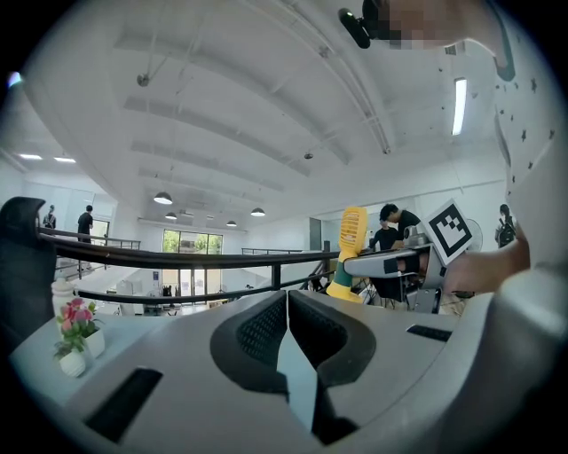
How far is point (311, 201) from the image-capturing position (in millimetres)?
4755

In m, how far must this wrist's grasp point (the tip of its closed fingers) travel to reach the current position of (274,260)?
0.839

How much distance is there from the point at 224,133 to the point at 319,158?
2.718 metres

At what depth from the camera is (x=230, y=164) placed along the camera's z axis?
4.038 metres

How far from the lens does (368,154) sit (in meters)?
3.234

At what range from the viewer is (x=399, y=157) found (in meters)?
2.596

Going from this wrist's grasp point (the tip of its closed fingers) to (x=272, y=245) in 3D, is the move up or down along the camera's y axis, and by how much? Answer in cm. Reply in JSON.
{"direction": "down", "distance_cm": 85.0}

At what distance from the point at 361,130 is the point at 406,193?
1821mm

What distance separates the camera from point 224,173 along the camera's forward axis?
4066mm

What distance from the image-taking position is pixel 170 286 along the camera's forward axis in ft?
16.919

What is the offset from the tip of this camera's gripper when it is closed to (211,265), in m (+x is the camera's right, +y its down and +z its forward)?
(-0.400, 0.163, 0.538)

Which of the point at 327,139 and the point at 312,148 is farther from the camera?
the point at 312,148

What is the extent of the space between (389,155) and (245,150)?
3.927 m

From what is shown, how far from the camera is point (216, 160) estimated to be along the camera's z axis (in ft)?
12.383

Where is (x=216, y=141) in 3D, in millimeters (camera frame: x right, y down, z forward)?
(-1807, -2190, 2952)

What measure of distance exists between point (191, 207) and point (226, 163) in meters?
3.067

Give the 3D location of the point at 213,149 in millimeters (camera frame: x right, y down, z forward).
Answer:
(-2026, -2138, 3234)

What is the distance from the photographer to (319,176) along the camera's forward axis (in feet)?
14.722

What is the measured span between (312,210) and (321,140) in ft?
7.894

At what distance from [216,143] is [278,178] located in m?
2.601

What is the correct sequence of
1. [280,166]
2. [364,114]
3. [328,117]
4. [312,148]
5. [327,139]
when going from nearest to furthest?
1. [364,114]
2. [328,117]
3. [327,139]
4. [312,148]
5. [280,166]

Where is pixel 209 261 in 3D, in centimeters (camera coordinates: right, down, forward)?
(-39.6, 19.0, 63.9)

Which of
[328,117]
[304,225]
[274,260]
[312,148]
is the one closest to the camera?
[274,260]

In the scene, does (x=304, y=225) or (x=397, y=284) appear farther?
(x=304, y=225)

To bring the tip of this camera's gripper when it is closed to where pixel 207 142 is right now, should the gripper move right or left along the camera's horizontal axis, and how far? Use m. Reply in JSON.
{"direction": "left", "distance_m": 2.074}

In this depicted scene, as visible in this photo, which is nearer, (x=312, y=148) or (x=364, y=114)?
(x=364, y=114)

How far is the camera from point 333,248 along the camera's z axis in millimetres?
5605
